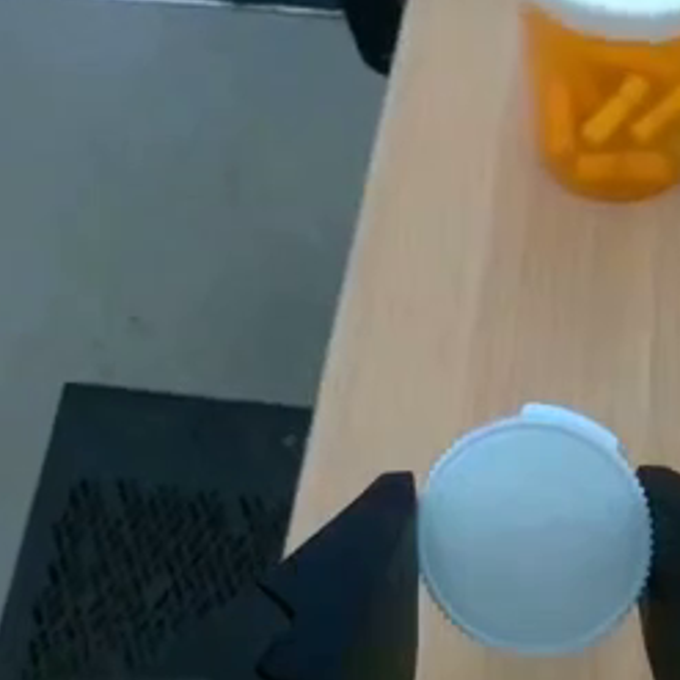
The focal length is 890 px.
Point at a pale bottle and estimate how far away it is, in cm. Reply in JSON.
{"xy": [532, 532], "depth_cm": 10.1}
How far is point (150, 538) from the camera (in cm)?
62.8
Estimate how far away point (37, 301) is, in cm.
125.1
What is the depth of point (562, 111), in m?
0.171
